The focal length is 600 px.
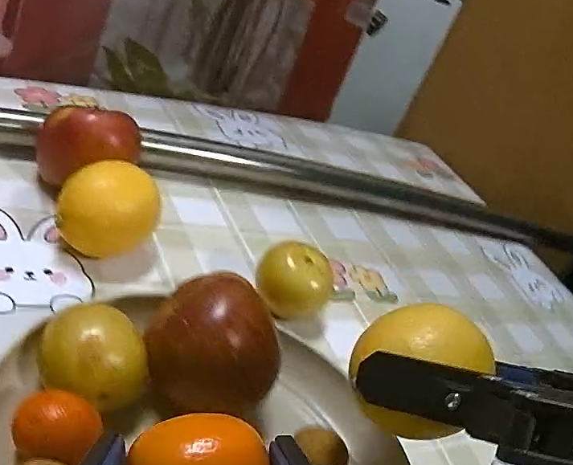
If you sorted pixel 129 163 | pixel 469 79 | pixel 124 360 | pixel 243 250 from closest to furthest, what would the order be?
pixel 124 360 < pixel 129 163 < pixel 243 250 < pixel 469 79

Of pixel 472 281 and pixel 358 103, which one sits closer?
pixel 472 281

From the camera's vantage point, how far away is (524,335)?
48.4 centimetres

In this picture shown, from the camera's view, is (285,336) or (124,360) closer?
(124,360)

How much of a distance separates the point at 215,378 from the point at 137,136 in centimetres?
19.3

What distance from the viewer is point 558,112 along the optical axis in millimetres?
727

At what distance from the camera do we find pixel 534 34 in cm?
71.1

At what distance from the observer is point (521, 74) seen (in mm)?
734

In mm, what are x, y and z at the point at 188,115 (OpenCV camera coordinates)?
(-92, -114, 569)

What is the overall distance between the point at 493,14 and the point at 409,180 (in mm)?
280

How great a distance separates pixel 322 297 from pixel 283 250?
36 millimetres

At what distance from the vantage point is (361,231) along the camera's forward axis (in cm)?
50.5

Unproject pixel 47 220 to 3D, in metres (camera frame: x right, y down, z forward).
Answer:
(-0.145, -0.009, 0.348)

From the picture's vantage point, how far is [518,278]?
57.5 centimetres

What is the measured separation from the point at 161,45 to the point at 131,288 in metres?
0.520

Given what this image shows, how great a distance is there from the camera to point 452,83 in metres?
0.785

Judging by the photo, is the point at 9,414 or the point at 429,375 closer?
the point at 429,375

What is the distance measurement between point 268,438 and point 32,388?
0.114m

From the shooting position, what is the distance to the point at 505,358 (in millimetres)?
440

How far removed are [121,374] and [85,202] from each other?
120mm

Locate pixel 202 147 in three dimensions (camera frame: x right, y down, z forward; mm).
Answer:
(-63, -65, 454)

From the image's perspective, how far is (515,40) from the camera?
0.724 meters

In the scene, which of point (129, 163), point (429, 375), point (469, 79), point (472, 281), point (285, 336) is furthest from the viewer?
point (469, 79)
